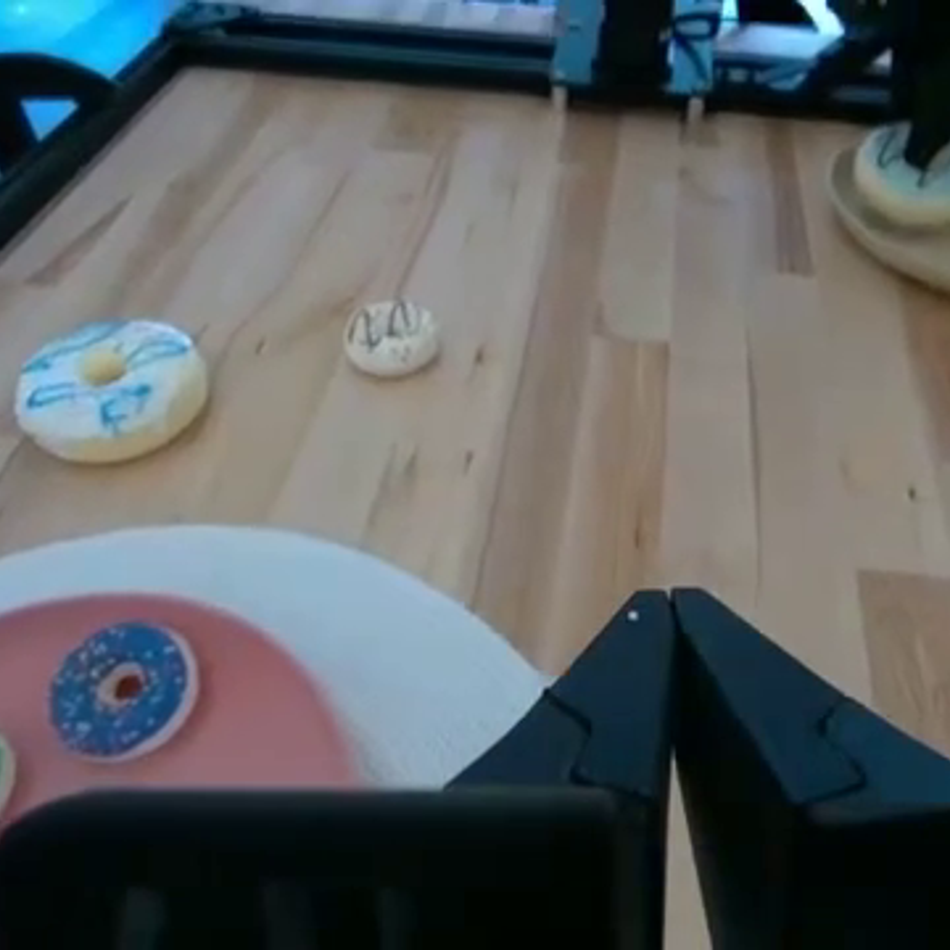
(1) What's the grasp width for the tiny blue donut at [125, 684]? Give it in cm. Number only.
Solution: 4.9
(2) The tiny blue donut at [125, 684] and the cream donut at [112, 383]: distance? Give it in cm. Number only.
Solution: 16.0
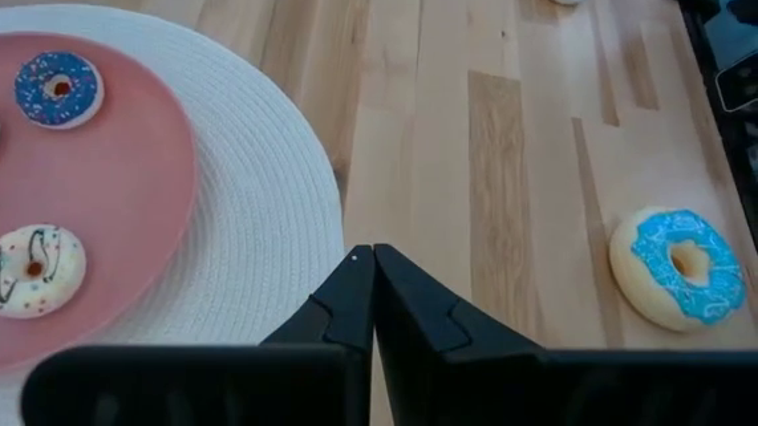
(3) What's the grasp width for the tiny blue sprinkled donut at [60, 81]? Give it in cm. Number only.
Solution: 4.9
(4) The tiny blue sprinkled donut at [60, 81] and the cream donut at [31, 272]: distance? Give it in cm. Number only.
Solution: 11.9
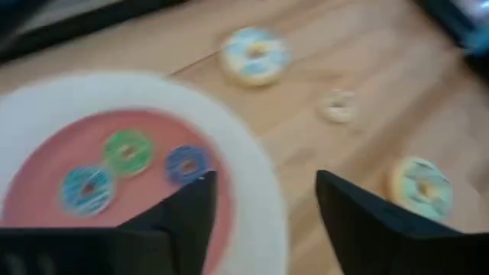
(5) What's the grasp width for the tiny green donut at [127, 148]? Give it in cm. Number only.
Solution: 4.6
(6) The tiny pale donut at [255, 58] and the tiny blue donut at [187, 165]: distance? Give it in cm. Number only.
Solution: 16.1
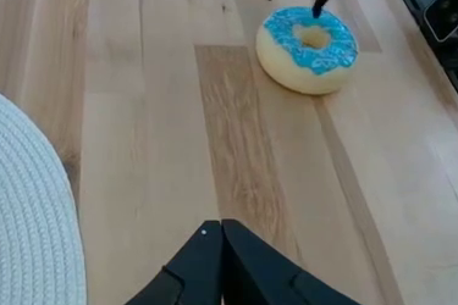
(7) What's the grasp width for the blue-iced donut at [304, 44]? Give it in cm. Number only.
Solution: 7.8
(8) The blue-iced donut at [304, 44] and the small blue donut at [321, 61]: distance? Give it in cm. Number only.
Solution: 2.5
